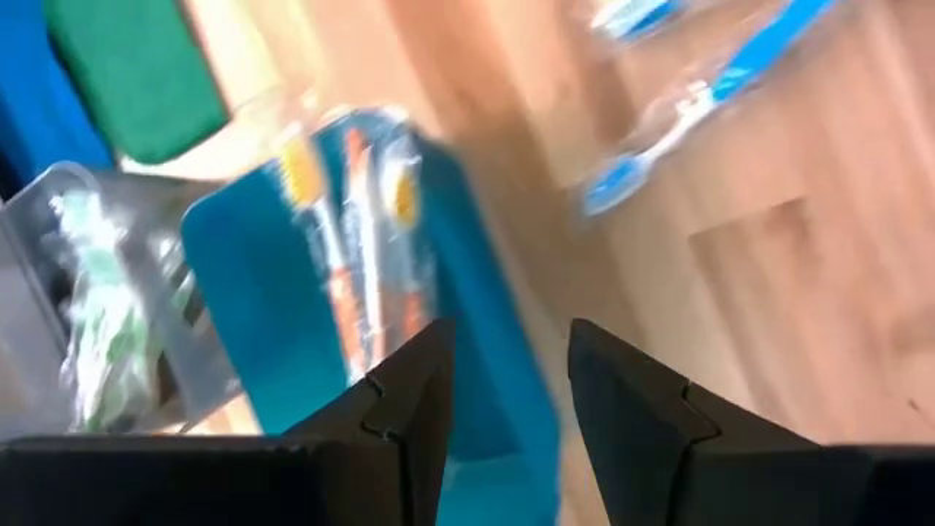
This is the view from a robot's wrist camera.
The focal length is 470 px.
Prompt: Left or right of the claw is the toothbrush at (621, 180)? Tell me briefly.
Response: right

Prompt: wrist camera: gripper needs up or down to point at the toothbrush at (621, 180)? Tell me briefly.
Response: Go up.

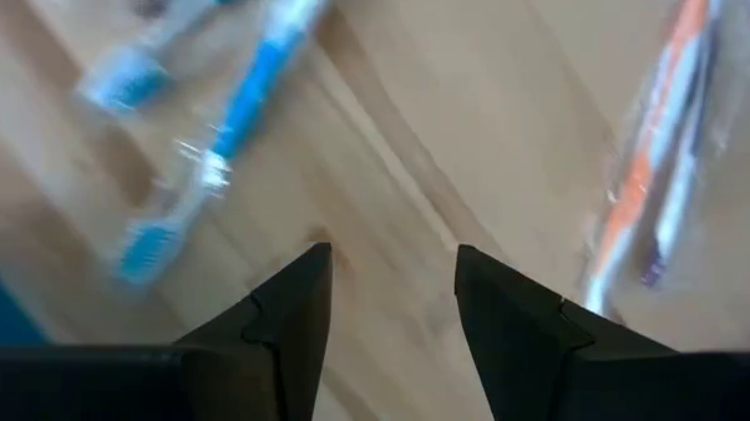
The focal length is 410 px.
Prompt: Left or right of the claw is the toothbrush at (158, 233)? Tell me briefly.
Response: left

